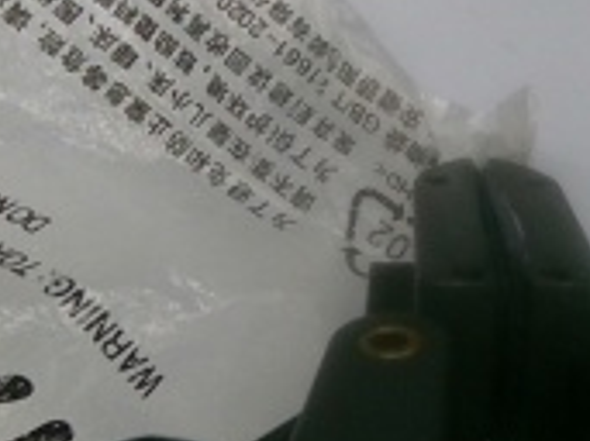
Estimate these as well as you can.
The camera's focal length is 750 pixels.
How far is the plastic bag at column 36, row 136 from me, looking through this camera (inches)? 5.5 inches
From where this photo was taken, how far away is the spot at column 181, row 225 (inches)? 5.3 inches
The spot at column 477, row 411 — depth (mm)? 79 millimetres
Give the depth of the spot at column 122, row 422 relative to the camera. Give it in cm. 11.7 centimetres
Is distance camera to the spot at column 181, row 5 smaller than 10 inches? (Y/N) Y
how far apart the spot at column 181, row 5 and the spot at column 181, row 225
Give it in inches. 1.6 inches
